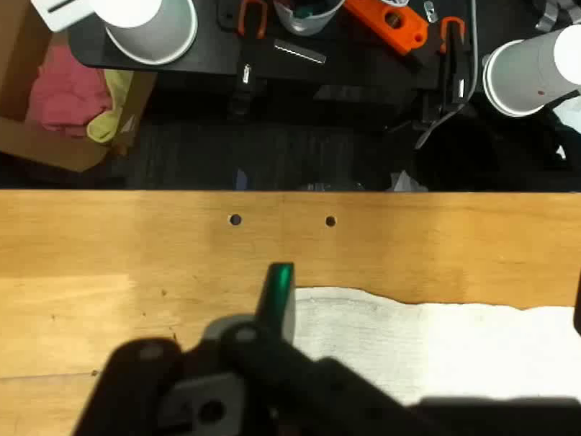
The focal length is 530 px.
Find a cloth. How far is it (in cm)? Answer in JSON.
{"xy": [68, 96], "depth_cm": 117.4}
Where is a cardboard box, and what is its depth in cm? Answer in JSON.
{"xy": [1, 39], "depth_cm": 99.1}
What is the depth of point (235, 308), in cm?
44.0
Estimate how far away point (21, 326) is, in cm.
40.8
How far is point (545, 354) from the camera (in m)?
0.503
